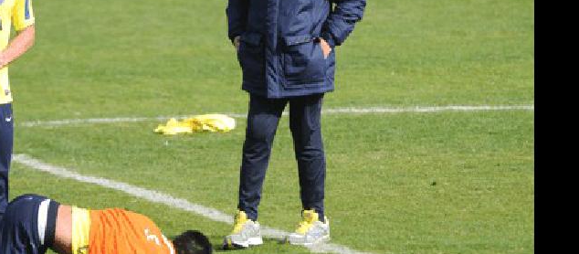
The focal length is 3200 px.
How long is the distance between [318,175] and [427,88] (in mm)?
14899

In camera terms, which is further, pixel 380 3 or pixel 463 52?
pixel 380 3

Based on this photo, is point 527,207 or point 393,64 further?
point 393,64

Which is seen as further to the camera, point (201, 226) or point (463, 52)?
point (463, 52)

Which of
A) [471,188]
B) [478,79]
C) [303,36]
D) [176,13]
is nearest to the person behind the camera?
[303,36]

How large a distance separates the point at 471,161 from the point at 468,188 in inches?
94.2

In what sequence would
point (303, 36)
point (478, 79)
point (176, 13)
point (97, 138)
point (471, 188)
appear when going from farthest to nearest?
point (176, 13), point (478, 79), point (97, 138), point (471, 188), point (303, 36)

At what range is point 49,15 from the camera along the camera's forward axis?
49.7 m

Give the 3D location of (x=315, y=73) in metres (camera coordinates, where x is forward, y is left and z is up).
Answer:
(21.37, -0.17, 0.36)

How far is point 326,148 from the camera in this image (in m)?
29.5

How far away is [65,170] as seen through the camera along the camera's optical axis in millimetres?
28339

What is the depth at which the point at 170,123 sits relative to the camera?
32.0 metres

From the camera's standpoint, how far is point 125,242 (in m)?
17.7

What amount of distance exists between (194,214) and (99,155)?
5724mm

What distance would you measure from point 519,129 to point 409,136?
1.08m

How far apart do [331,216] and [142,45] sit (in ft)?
69.8

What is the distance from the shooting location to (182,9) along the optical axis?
163ft

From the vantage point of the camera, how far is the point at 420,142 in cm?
2981

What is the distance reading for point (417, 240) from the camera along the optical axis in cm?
2164

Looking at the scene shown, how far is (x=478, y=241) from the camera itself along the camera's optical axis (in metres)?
21.3

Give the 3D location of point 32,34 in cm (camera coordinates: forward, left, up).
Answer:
(2006, 162, 58)

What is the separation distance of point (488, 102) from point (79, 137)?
190 inches

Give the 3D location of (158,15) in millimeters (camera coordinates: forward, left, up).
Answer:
(49139, 2017, 1722)
